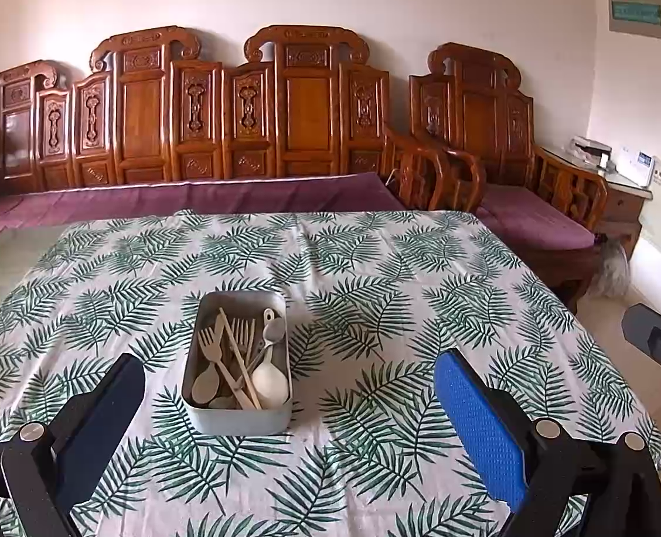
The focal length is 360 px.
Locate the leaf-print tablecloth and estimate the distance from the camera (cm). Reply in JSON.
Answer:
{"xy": [350, 300], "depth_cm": 60.2}

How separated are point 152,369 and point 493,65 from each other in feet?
5.912

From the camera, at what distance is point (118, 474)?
295mm

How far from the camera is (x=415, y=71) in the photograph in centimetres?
143.2

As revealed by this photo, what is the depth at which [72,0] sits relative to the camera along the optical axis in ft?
3.182

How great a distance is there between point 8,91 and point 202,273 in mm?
1617

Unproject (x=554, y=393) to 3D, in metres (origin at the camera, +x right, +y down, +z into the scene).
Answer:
(0.337, 0.186, 0.438)

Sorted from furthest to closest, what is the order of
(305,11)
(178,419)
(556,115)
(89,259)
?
(556,115) > (305,11) > (89,259) > (178,419)

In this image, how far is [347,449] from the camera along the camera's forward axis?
0.371 m

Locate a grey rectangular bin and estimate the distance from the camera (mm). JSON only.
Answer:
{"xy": [239, 419], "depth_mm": 349}

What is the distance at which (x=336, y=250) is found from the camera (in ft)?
2.439

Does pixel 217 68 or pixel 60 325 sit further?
pixel 217 68

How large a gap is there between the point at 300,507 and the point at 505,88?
183.3cm

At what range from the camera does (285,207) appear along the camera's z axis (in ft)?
3.878

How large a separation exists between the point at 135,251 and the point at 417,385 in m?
0.605

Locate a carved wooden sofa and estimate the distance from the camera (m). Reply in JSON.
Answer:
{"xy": [197, 130], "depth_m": 1.334}

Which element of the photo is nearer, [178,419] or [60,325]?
[178,419]

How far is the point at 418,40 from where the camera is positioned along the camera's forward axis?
1362 millimetres

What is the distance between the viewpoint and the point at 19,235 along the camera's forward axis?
703 mm

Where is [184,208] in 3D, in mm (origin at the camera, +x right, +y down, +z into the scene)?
(-489, -201, 1136)
